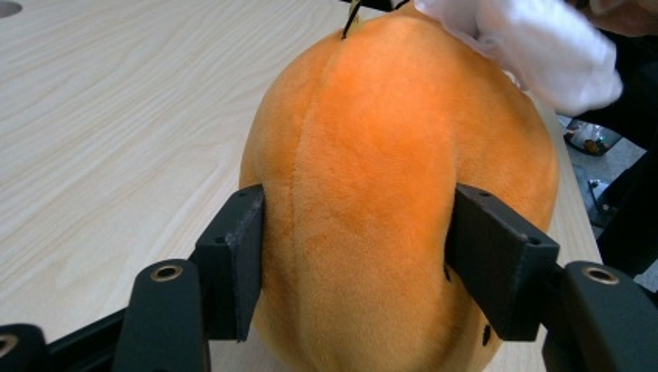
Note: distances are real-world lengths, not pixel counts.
The estimated distance from the spot at pixel column 331, row 171 to the spot at pixel column 242, row 234 is 2.5 cm.
The estimated depth of the spot at pixel column 191, row 28 from the camera is 32.7 cm.
In camera coordinates, the spot at pixel column 320, row 73 has a depth of 9.2 cm.
